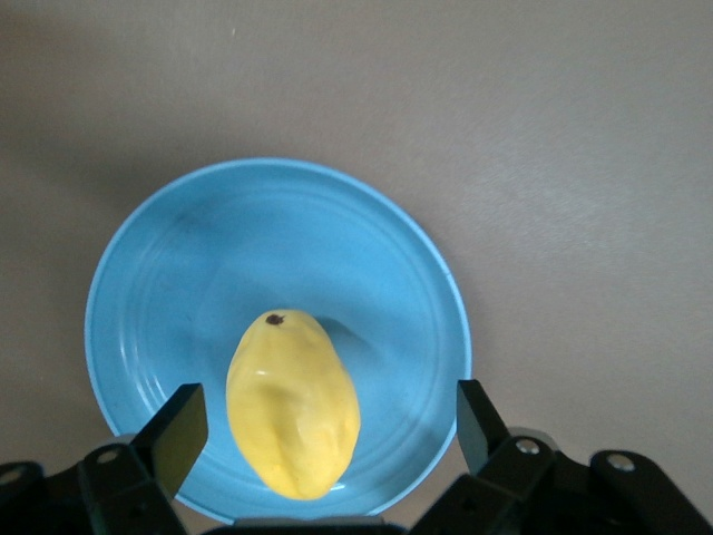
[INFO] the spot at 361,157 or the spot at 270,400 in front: the spot at 270,400
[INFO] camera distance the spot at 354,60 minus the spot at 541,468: 12 cm
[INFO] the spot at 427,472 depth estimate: 21 cm
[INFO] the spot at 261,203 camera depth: 21 cm
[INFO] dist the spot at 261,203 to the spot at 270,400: 10 cm
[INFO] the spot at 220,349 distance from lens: 23 cm
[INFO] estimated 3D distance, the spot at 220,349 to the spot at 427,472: 12 cm
